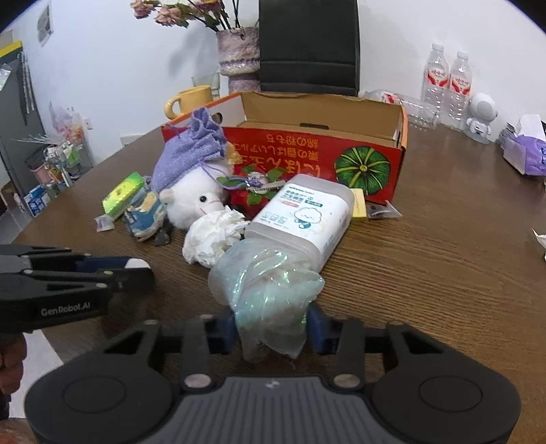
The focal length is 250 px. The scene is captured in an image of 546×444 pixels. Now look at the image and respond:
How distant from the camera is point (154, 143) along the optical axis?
0.489 meters

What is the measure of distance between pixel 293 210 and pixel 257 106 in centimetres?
38.5

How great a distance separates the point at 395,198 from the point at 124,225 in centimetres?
33.3

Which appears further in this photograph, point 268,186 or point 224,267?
point 268,186

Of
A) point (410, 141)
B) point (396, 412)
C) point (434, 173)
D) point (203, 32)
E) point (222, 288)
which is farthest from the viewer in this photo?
point (203, 32)

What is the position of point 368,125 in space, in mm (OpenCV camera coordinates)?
(173, -220, 404)

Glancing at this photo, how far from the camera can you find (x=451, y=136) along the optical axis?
0.456m

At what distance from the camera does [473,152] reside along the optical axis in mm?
398

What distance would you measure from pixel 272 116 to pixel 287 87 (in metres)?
0.181

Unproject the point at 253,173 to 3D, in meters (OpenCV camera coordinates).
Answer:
(-0.021, -0.075, 0.253)

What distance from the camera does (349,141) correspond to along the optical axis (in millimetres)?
231

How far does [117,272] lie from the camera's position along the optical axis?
15.5 cm

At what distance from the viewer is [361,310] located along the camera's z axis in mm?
177

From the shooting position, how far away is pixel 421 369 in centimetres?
5.5

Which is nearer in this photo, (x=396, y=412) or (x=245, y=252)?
(x=396, y=412)

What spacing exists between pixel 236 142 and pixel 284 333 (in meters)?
0.244

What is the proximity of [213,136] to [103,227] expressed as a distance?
0.593 feet

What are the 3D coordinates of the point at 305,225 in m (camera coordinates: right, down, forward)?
(0.023, -0.015, 0.185)

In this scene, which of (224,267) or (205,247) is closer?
(224,267)

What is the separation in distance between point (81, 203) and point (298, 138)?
370 millimetres

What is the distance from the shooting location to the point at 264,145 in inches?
10.91

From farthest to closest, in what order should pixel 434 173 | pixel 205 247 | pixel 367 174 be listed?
pixel 434 173
pixel 367 174
pixel 205 247

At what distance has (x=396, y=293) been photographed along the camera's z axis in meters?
0.184
